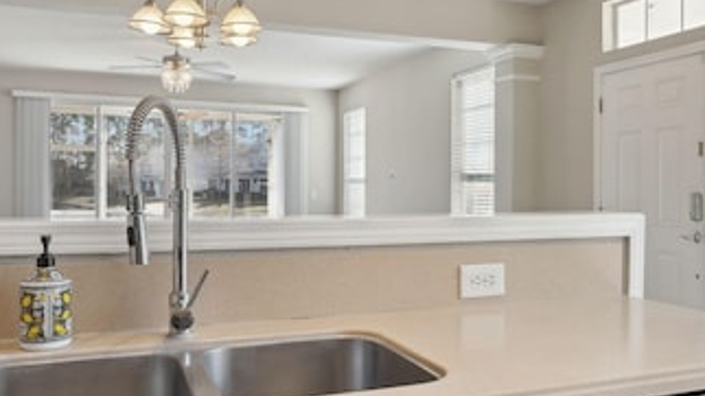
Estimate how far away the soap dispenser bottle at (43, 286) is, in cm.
125.5
